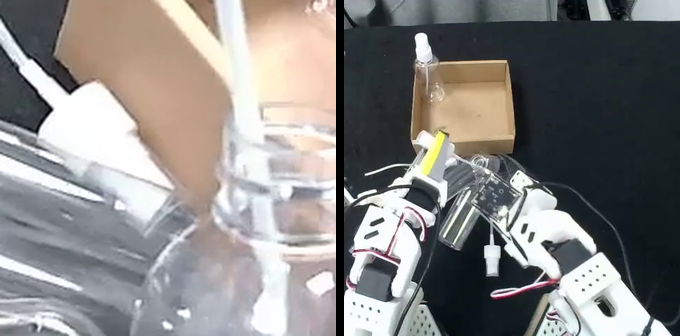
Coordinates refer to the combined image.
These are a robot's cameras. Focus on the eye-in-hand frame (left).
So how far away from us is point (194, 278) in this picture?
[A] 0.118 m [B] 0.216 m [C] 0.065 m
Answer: A
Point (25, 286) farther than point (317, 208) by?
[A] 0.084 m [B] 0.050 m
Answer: A
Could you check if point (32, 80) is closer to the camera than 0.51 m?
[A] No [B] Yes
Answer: B
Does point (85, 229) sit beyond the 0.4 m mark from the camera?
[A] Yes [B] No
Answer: B
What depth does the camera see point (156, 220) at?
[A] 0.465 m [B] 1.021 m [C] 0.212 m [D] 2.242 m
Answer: C
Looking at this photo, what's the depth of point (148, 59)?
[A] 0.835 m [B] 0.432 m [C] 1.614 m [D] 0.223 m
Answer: D
